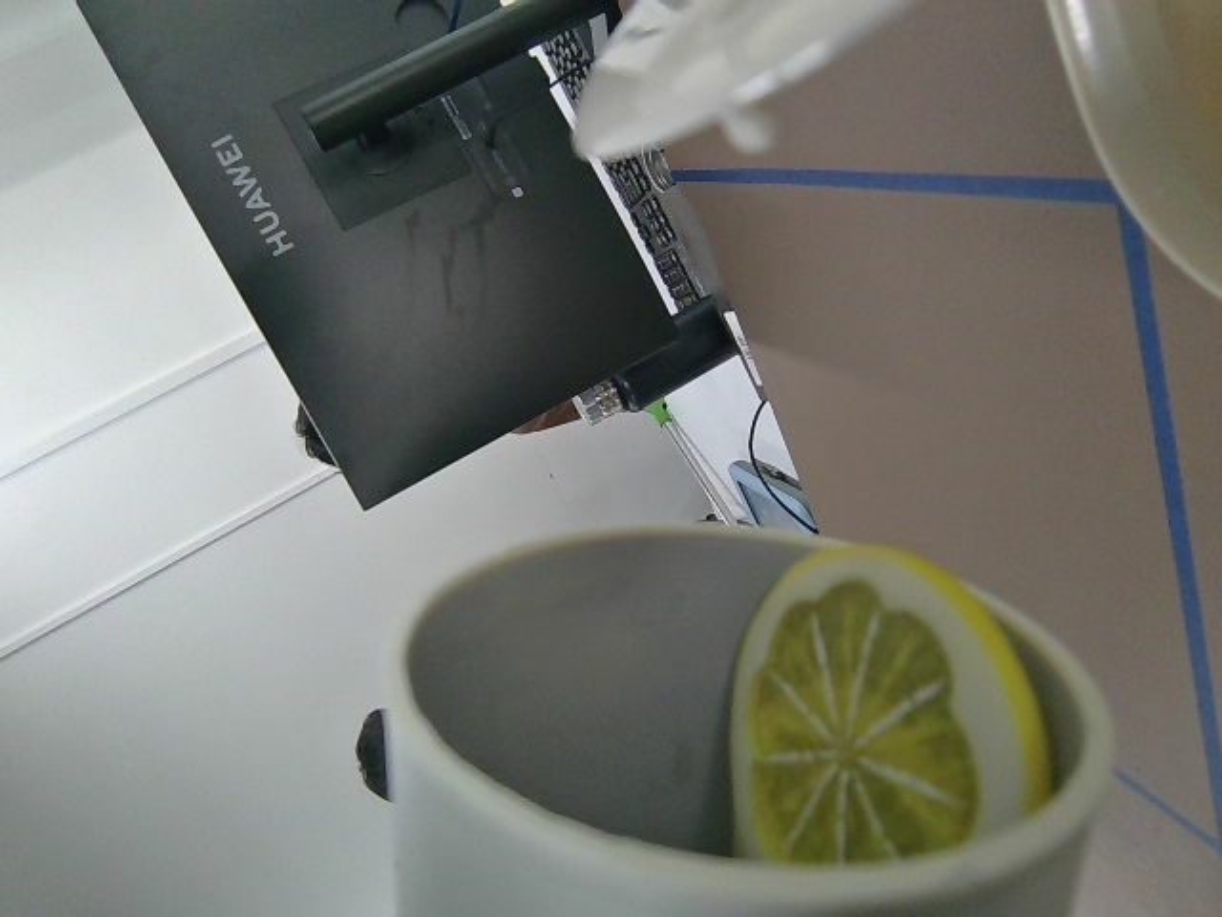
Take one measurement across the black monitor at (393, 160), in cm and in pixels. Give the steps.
True size ≈ 31.7 cm
Edges: (219, 257), (545, 77)
Apparent size = √((545 − 219)² + (257 − 77)²) = 372 px
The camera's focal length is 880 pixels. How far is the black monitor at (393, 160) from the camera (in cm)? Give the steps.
Depth = focal length × true size / apparent size = 880 × 31.7 / 372 = 75.0 cm
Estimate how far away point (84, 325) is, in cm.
228.6
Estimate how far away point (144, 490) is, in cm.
243.8
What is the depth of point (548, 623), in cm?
13.9
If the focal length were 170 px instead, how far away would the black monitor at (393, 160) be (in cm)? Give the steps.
Depth = focal length × true size / apparent size = 170 × 31.7 / 372 = 14.5 cm
